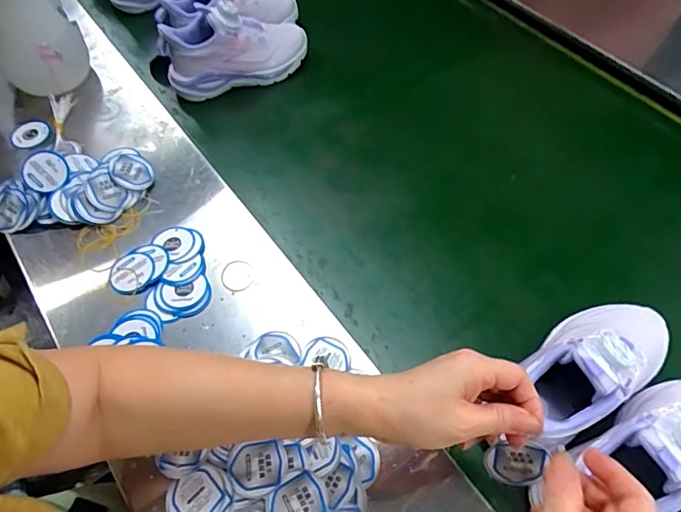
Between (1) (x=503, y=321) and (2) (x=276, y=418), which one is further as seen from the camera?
(1) (x=503, y=321)

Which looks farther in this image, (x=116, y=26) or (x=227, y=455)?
(x=116, y=26)

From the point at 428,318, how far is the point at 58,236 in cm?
41.1

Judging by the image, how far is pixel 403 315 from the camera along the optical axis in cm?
51.2

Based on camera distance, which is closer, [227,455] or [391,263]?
[227,455]

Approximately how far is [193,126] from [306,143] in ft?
0.53

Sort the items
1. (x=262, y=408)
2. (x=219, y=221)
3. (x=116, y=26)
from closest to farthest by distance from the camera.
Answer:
(x=262, y=408) → (x=219, y=221) → (x=116, y=26)

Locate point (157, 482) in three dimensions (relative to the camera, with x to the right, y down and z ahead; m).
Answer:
(-0.183, 0.227, 0.483)

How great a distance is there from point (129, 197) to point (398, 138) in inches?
13.51

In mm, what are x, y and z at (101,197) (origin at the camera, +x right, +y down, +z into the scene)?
(-264, -64, 532)

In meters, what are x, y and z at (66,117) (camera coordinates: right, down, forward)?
(-0.325, -0.163, 0.570)

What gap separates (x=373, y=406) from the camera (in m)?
0.32

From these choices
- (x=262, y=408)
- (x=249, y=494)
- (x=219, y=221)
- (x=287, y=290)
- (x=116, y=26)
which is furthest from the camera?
(x=116, y=26)

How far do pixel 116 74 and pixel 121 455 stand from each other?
0.53m

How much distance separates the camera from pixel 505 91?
0.71m

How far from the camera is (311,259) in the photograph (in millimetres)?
552

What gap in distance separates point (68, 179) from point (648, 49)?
934 mm

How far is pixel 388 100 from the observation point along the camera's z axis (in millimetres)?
674

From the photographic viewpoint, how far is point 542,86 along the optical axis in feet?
2.34

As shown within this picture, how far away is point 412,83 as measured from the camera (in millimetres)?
702

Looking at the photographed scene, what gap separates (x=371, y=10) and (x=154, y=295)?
610 mm

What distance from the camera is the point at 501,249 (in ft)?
1.84

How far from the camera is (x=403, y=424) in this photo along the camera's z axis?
1.035 feet
